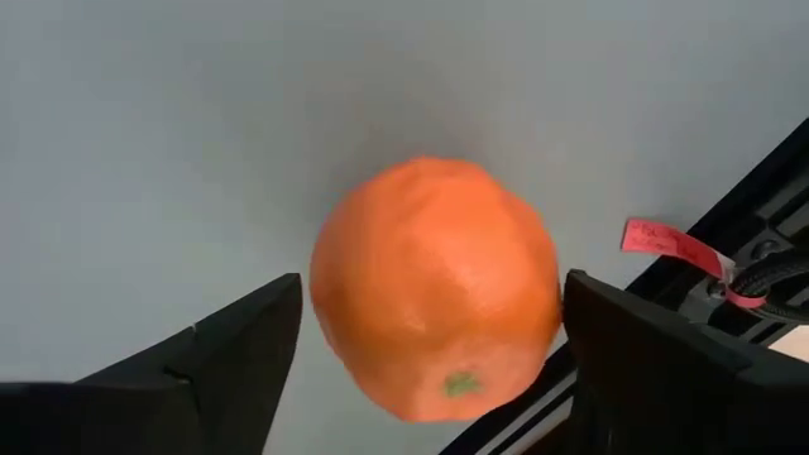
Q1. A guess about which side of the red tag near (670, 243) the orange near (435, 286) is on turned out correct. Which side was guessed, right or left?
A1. Left.

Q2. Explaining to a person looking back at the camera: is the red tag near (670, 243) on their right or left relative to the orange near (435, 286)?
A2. Left.

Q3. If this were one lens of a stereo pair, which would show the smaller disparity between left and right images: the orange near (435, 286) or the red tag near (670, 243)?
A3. The red tag.

